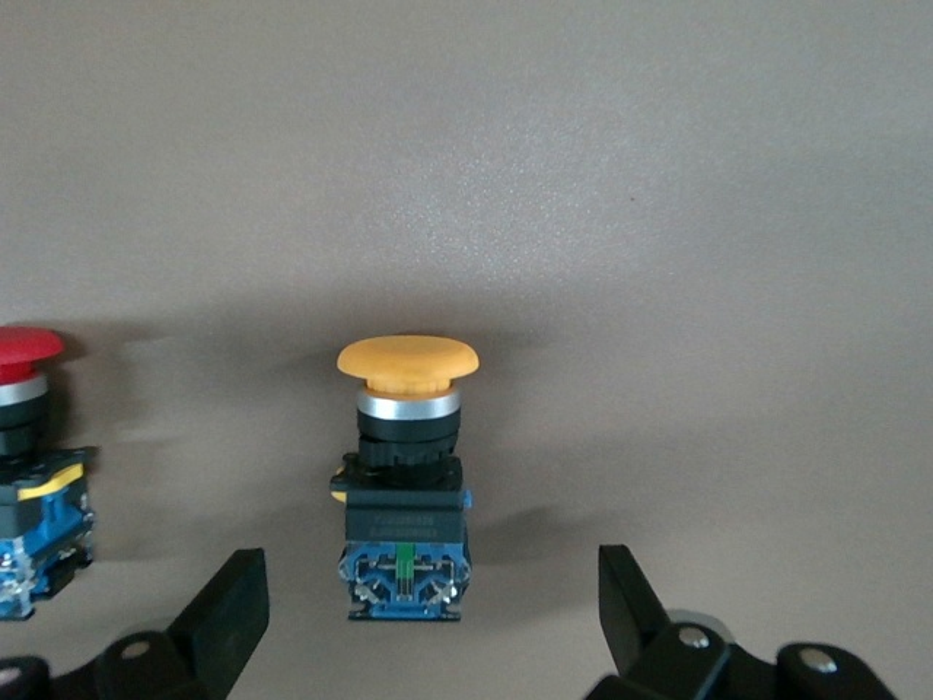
The gripper, to aim squarely at the yellow cap, must move in the image up.
The arm's lateral step to align the jaws with the yellow cap is 0.3 inches to the left.
The depth of the yellow cap is 6.3 inches.
